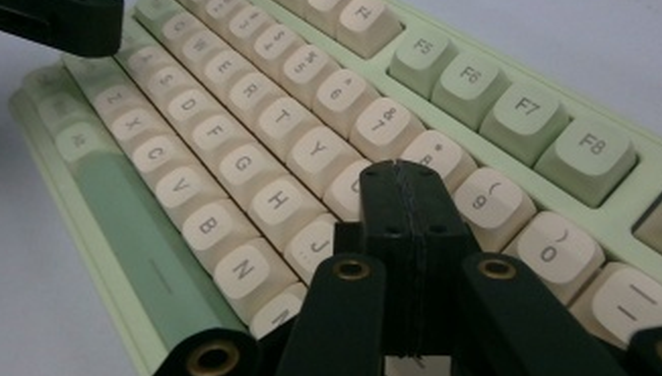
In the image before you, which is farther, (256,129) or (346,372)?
(256,129)

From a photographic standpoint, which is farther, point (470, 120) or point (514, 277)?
point (470, 120)

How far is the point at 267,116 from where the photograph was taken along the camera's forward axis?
14.5 centimetres

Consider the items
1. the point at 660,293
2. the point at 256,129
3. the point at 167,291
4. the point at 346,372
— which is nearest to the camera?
the point at 346,372

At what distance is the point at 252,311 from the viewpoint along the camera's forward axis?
114 millimetres

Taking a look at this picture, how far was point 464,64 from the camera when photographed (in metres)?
0.127

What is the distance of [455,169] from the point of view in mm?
114

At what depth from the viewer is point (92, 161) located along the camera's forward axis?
0.157 metres

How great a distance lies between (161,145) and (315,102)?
5.4 cm

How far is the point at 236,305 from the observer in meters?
0.116

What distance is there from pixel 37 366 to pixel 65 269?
1.33 inches

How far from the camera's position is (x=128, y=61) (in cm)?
18.2

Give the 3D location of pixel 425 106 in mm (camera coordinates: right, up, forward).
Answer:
(29, 25, 133)

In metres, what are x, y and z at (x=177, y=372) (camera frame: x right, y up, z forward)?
(-0.018, -0.022, 0.054)

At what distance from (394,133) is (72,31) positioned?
11.2 centimetres

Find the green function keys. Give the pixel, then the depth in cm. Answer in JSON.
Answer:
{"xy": [524, 124], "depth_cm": 11.3}

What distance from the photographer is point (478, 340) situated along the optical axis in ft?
0.207

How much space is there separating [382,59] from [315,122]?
3.4 cm
